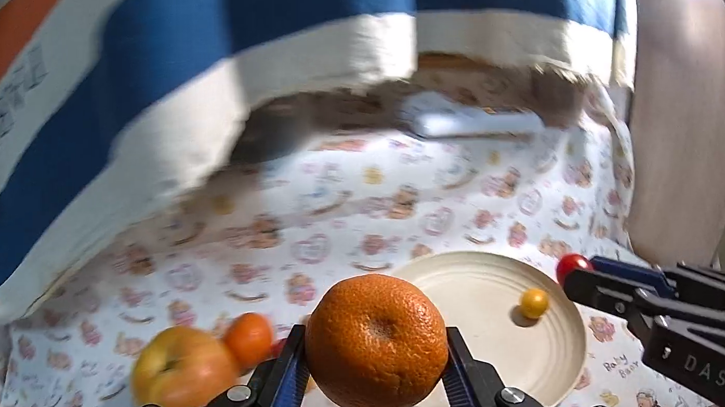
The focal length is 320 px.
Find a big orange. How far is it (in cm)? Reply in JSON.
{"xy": [374, 336], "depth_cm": 9.1}
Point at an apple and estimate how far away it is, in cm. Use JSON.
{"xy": [184, 366], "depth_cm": 17.0}
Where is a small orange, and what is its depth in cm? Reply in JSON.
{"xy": [248, 336], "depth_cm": 23.7}
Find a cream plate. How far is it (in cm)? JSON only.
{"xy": [476, 289], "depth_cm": 30.3}
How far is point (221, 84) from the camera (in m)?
0.152
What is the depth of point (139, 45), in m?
0.093
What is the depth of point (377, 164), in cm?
27.1
